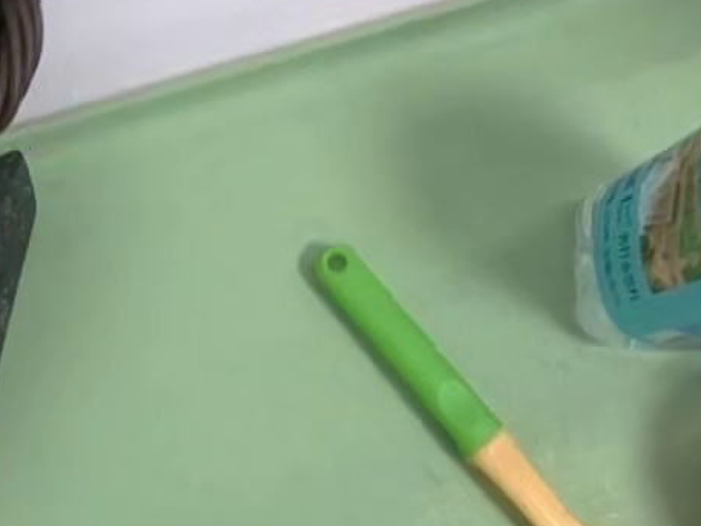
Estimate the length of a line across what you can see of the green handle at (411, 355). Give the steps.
True span ~ 7.6 cm
Opposite edges: (324, 251), (485, 443)
Apparent span = sqrt((485 - 324)**2 + (443 - 251)**2) = 251 px
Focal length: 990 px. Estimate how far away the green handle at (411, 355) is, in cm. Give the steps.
Depth = focal length * true span / apparent span = 990 * 7.6 / 251 = 30.0 cm
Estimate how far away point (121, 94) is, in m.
0.313
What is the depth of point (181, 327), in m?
0.305
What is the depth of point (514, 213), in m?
0.332
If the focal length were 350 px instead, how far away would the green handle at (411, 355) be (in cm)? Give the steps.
Depth = focal length * true span / apparent span = 350 * 7.6 / 251 = 10.6 cm
